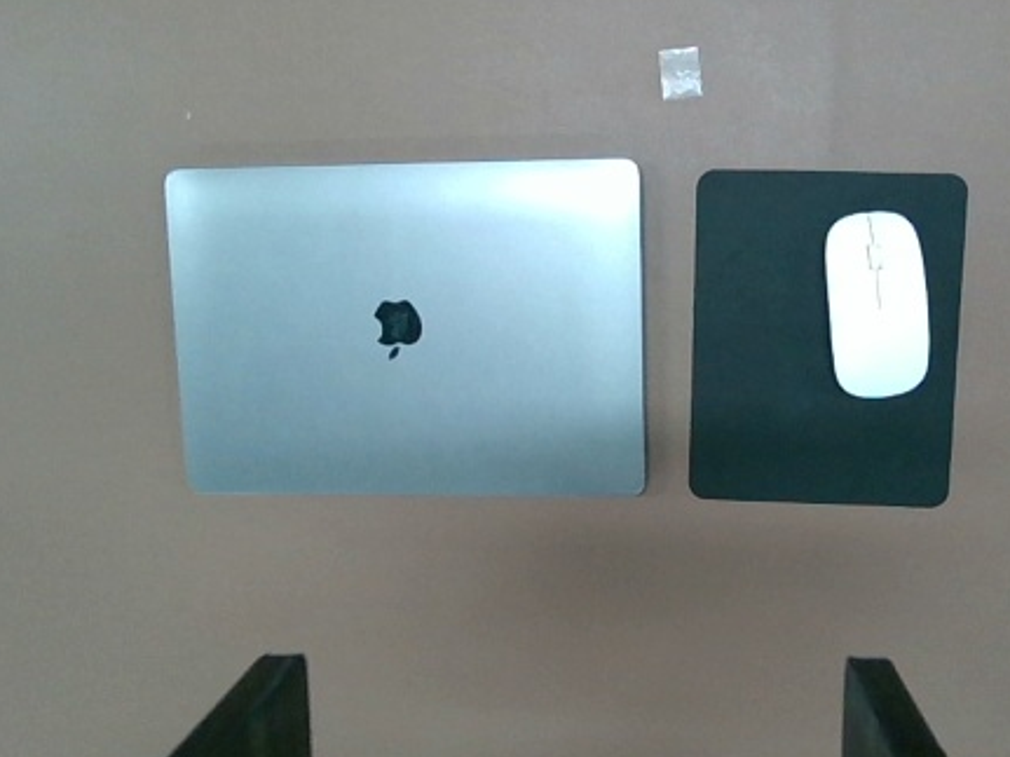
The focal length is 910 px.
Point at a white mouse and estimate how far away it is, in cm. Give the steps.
Pixel: (879, 303)
Edge pixels: (870, 211), (885, 396)
Size in pixels = √((885 - 870)² + (396 - 211)²) = 186 px
Actual size ≈ 11.1 cm
Distance = focal length × actual size / size in pixels = 910 × 11.1 / 186 = 54.3 cm
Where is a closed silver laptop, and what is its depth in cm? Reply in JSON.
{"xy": [406, 329], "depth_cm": 57.4}
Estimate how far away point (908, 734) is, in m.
0.121
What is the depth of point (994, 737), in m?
0.589
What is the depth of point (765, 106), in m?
0.548
